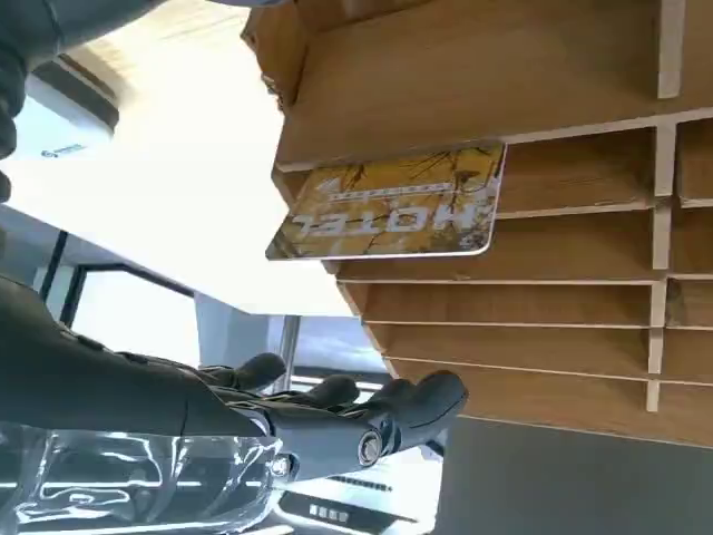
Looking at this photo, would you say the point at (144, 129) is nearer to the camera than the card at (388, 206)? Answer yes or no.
no
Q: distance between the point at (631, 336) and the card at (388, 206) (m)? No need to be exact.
~0.11 meters
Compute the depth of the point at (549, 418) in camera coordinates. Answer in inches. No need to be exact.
~8 inches
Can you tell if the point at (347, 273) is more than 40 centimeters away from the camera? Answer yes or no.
no
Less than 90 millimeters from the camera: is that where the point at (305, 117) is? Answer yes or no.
no
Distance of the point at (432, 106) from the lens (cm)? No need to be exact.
~12 centimeters
